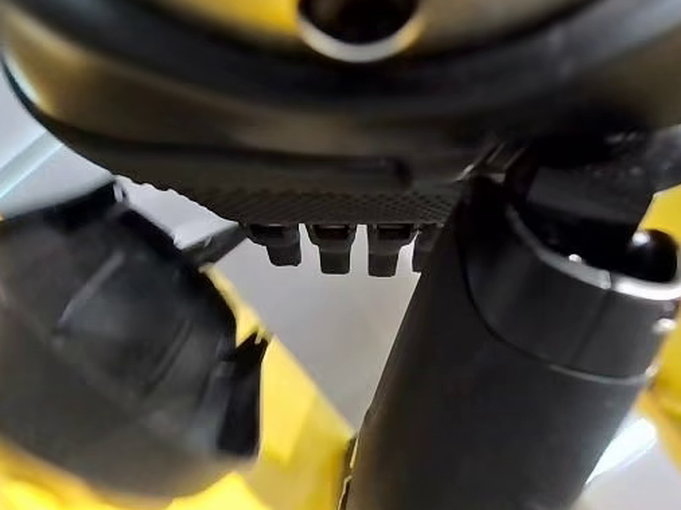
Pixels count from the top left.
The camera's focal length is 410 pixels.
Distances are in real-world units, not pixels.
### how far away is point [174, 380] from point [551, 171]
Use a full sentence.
In the real scene, point [551, 171] and point [174, 380] are separated by 0.135 m, point to point.

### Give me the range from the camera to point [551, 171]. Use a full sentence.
In camera coordinates, point [551, 171] has a depth of 0.052 m.

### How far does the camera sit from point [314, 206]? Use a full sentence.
From where the picture was taken, point [314, 206] is about 0.079 m away.

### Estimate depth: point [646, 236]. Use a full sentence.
The camera sees point [646, 236] at a depth of 0.055 m.

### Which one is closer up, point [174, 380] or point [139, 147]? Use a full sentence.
When point [174, 380] and point [139, 147] are compared by distance to the camera, the closer is point [139, 147].

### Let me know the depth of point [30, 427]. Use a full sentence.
Relative to the camera, point [30, 427] sits at a depth of 0.136 m.

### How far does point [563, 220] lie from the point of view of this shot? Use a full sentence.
Looking through the camera, point [563, 220] is about 0.054 m away.

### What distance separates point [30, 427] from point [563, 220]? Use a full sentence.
The distance of point [30, 427] from point [563, 220] is about 0.167 m.

